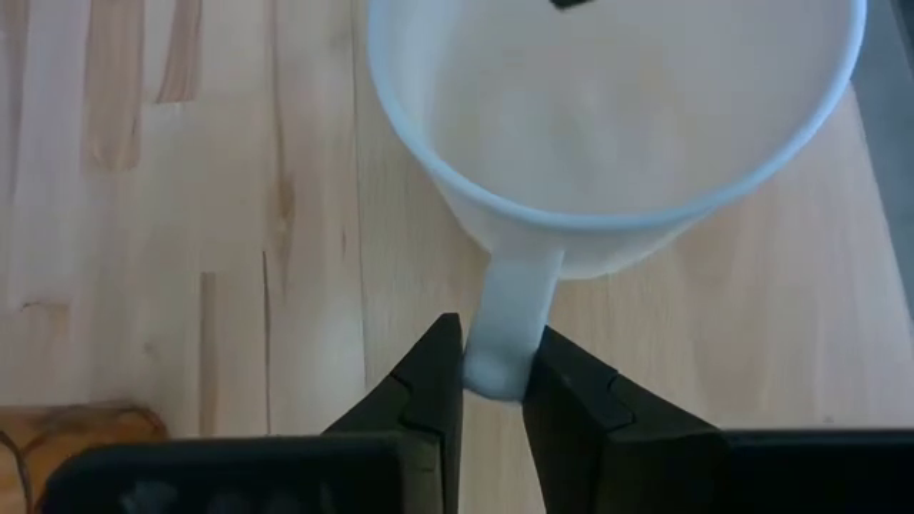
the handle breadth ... 1.3 cm
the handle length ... 2.9 cm
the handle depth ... 8.9 cm
